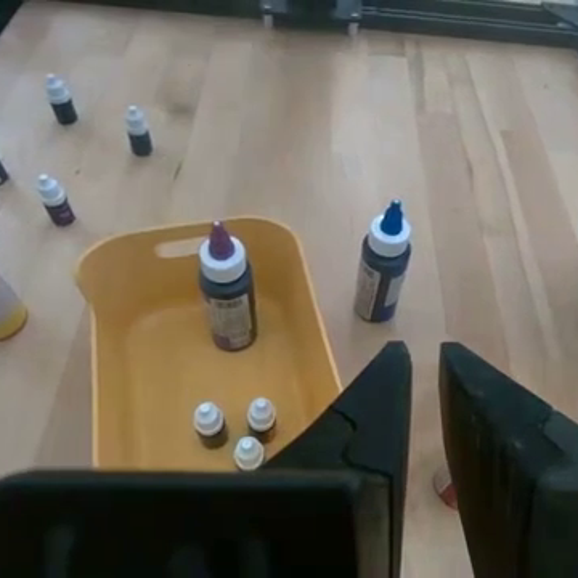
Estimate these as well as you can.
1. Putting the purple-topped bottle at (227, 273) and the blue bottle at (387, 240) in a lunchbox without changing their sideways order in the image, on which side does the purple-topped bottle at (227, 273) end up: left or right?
left
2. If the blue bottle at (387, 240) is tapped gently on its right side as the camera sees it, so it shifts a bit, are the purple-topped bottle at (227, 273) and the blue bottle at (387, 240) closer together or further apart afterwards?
closer together
